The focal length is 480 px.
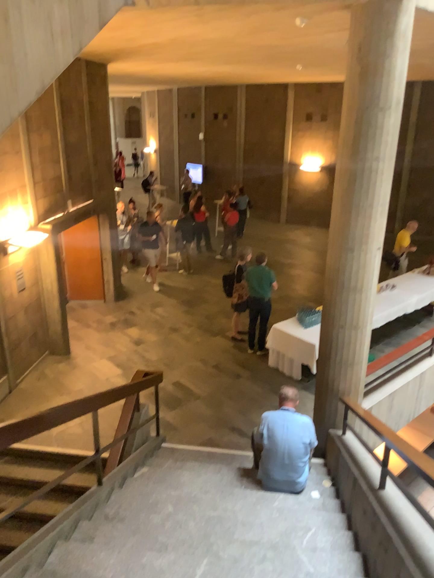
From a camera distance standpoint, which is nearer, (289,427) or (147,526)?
(147,526)

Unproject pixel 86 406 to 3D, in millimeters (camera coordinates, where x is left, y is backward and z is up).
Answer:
(904, -3332, -860)

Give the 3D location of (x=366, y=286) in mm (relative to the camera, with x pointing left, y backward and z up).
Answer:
(-1505, -4812, -41)

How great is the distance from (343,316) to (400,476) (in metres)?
2.51

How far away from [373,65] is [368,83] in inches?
5.8

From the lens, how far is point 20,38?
110 inches

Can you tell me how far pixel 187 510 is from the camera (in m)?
3.88

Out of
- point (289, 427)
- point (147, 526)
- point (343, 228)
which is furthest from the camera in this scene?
point (343, 228)

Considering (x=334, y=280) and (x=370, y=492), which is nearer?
(x=370, y=492)

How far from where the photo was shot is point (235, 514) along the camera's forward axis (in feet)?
12.7

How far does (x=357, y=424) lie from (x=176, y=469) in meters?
1.92

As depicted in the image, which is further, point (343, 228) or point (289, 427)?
point (343, 228)

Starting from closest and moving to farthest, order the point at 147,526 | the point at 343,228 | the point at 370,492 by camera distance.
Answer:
the point at 370,492, the point at 147,526, the point at 343,228

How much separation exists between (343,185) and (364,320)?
1388mm

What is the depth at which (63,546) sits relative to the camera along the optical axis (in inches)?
122

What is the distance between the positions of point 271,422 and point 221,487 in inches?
31.0

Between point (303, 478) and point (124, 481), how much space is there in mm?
1650

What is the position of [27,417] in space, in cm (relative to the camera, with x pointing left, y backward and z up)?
(114, -289, -81)

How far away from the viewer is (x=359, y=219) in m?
4.60

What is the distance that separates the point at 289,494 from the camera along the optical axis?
4.39 metres

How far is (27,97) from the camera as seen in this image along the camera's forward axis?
9.59ft

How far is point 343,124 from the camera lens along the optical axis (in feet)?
14.4

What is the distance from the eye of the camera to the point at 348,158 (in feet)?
14.6
